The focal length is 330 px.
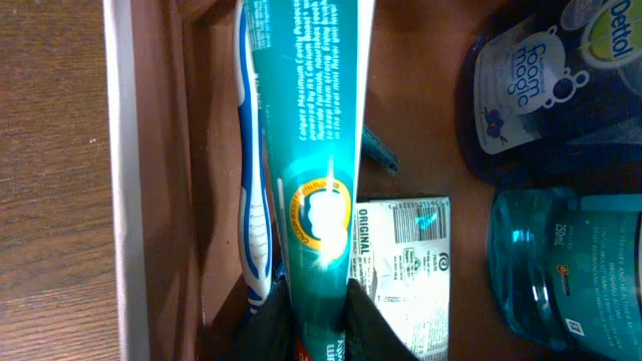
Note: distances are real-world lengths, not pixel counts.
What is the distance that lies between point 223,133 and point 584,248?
16.1cm

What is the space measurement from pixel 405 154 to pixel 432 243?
0.180 feet

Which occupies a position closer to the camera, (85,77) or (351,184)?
(351,184)

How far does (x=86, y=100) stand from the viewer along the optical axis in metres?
0.142

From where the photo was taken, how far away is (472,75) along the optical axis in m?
0.169

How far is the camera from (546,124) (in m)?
0.128

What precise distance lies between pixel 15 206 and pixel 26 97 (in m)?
0.046

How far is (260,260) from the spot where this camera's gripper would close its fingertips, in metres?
0.033

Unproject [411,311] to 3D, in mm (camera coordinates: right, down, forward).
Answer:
(37, 54, 134)

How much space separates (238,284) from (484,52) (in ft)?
0.545

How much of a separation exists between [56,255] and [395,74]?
180 mm

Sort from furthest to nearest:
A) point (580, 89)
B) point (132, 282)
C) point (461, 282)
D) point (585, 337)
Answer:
point (461, 282) → point (585, 337) → point (580, 89) → point (132, 282)

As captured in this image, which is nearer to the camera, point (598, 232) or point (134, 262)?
point (134, 262)

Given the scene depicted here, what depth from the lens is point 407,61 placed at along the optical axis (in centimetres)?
17.8

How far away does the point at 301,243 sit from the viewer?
0.067 meters

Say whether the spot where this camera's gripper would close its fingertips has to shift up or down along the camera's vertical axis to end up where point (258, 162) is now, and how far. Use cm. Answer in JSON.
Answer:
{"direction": "up", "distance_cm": 4.1}

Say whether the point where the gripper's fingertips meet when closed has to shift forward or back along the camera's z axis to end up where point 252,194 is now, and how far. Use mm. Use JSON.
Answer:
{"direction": "forward", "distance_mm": 27}

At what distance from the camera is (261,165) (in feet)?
0.407

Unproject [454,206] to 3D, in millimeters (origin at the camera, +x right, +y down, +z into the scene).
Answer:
(73, 14, 178)

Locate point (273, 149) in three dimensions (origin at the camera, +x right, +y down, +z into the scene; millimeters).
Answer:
(-9, -6, 61)

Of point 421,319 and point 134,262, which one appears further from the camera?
point 421,319

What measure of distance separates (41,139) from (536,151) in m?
0.210

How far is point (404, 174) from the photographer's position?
17.3cm

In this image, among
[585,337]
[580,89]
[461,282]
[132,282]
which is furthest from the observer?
[461,282]

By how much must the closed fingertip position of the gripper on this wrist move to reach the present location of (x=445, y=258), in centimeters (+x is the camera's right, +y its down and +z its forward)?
(5.4, -0.1, 4.3)

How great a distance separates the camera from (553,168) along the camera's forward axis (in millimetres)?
144

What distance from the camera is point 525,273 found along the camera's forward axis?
156mm
